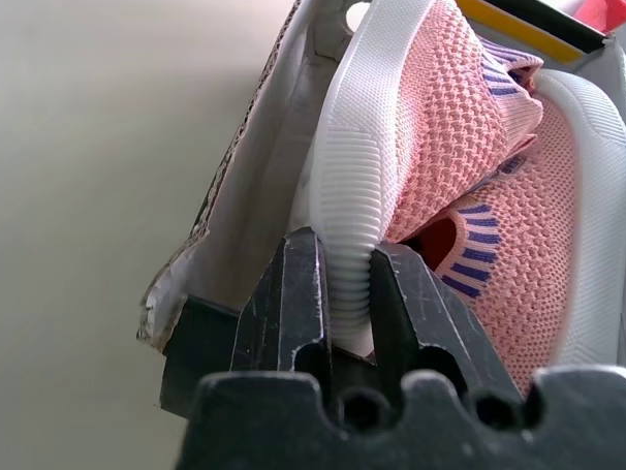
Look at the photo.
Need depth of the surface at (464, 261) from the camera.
Around 11.3 centimeters.
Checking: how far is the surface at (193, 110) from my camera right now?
Looks like 19.6 centimeters.
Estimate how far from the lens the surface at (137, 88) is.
It's roughly 19.3 centimeters from the lens.
